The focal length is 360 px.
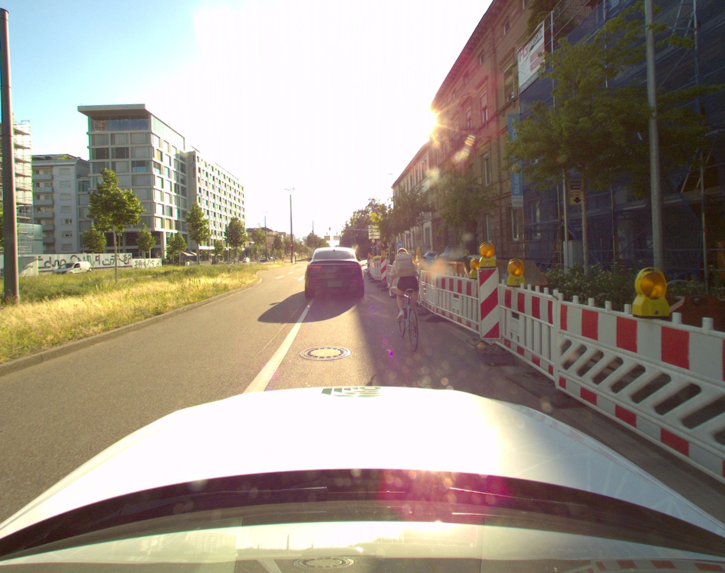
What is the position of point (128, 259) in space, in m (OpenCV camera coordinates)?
(-38.73, -4.43, 57.89)

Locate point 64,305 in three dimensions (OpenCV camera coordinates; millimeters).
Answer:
(-8365, 505, 9890)

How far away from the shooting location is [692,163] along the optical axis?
800cm

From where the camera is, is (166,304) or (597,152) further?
(166,304)

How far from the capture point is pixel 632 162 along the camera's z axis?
776cm

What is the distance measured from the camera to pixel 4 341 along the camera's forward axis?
234 inches

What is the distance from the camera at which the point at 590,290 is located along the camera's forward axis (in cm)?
787

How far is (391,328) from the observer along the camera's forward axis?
7.39m

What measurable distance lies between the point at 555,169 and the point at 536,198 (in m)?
6.04

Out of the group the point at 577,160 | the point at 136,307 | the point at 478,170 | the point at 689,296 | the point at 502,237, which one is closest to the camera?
the point at 689,296

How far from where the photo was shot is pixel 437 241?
35.3m

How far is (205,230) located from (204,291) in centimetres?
1552

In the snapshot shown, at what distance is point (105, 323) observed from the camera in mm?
7328

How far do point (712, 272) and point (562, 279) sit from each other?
2703 mm

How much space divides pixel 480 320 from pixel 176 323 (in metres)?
6.35

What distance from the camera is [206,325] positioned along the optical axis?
772cm

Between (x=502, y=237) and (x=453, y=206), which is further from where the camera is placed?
(x=502, y=237)

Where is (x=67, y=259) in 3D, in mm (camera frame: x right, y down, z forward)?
(-39637, -3540, 46733)

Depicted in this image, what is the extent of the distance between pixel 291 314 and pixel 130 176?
86416mm

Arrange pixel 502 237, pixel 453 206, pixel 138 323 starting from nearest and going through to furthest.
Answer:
pixel 138 323
pixel 453 206
pixel 502 237

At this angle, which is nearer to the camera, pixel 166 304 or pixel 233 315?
pixel 233 315

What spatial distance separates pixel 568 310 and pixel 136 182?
9173 centimetres

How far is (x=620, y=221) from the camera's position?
10.5m
